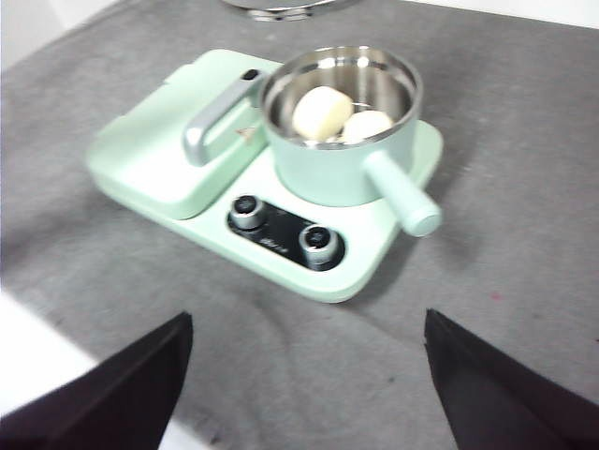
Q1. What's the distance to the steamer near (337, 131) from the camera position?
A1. 437 millimeters.

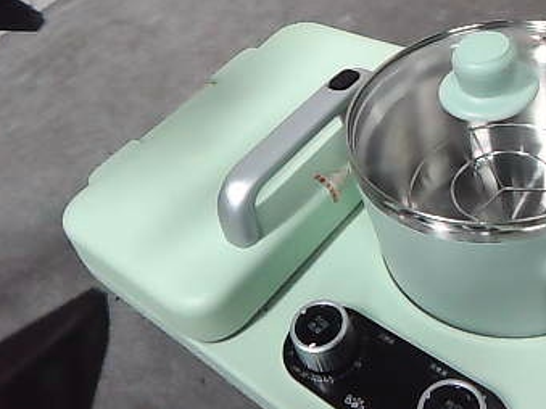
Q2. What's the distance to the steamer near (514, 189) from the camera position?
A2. 375 millimeters.

